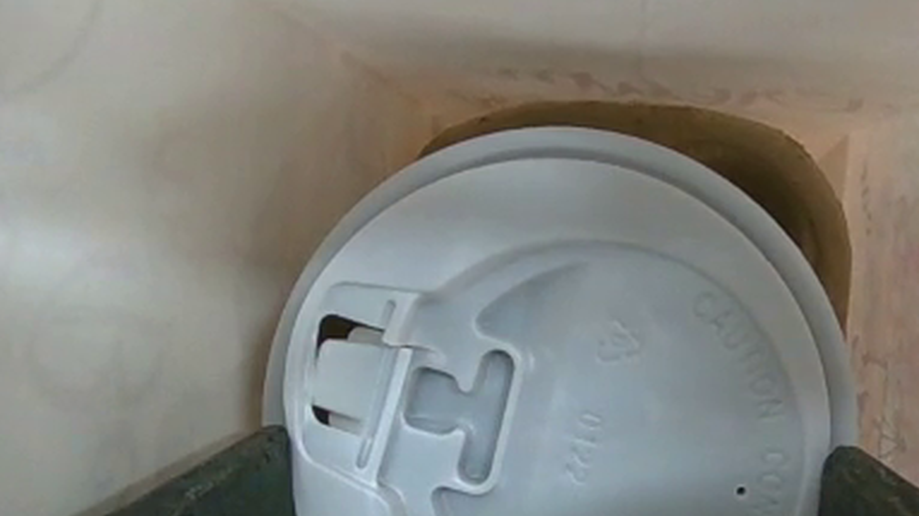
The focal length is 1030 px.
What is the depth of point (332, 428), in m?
0.14
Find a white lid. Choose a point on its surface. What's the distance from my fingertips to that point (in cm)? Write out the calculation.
Where the fingertips would meet: at (558, 457), depth ≈ 14.9 cm
White lid: at (562, 409), depth ≈ 14.4 cm
Ahead = object depth - fingertip depth = 14.4 - 14.9 = -0.5 cm
Right of the fingertips ≈ 0.1 cm
Down from the fingertips ≈ -0.7 cm
Distance = sqrt(ahead^2 + right^2 + down^2) = sqrt((-0.5)^2 + 0.1^2 + (-0.7)^2) = 0.9 cm
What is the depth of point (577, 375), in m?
0.14
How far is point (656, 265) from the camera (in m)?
0.14
